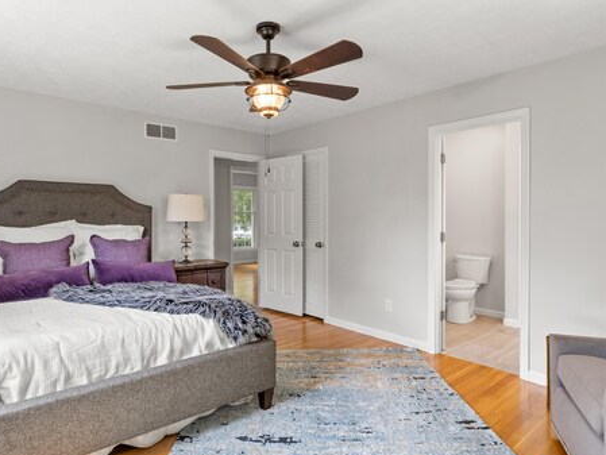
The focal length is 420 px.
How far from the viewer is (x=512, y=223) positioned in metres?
5.08

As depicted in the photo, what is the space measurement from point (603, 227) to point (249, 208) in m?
8.59

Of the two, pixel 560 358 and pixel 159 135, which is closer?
pixel 560 358

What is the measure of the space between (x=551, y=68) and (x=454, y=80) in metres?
0.71

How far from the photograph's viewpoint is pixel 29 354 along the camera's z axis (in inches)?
72.6

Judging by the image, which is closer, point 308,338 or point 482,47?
point 482,47

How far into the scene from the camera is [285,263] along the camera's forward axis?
543cm

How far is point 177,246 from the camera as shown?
4787 millimetres

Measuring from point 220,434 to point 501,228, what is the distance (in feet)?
14.0

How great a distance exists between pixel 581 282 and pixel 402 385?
1.46 meters

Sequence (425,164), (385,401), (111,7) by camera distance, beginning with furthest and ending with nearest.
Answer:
(425,164) → (385,401) → (111,7)

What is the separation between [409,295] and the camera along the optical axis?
4194 mm

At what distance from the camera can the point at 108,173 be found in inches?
168

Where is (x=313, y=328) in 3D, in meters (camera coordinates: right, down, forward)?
(0.11, 1.14, 4.77)

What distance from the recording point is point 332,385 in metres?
3.15

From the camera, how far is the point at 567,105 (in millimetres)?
3130

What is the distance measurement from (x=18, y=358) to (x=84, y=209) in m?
2.48

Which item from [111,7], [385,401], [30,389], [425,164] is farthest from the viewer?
[425,164]

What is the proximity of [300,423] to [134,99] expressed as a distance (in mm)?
3250

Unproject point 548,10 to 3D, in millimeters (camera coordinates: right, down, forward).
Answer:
(1387, -1232, 2451)

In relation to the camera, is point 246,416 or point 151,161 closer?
point 246,416

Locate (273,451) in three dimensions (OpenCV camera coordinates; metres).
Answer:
(-0.16, 1.19, 2.26)

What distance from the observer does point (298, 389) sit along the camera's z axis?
306cm
